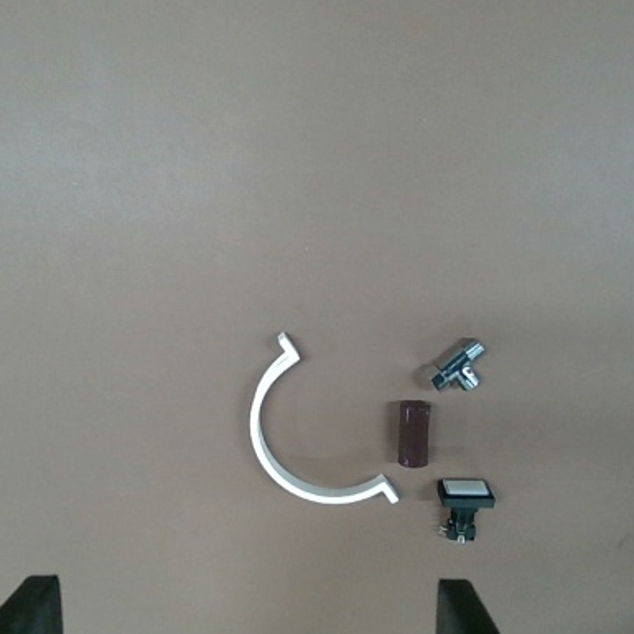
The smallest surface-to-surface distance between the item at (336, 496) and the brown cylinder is 2.0 centimetres.
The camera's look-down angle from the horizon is 82°.
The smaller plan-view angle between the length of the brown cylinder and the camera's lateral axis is 89°.
